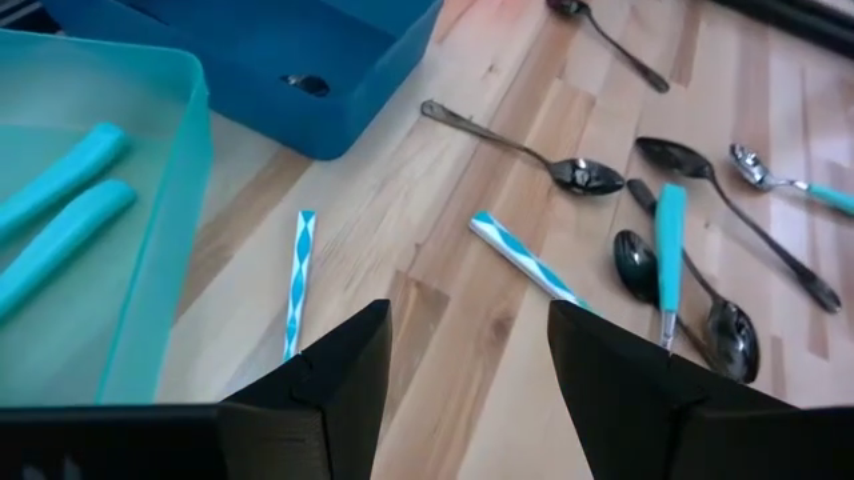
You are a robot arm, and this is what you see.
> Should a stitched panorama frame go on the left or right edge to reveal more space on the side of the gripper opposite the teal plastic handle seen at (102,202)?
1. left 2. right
2
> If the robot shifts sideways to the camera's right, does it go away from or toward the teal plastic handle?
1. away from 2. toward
1
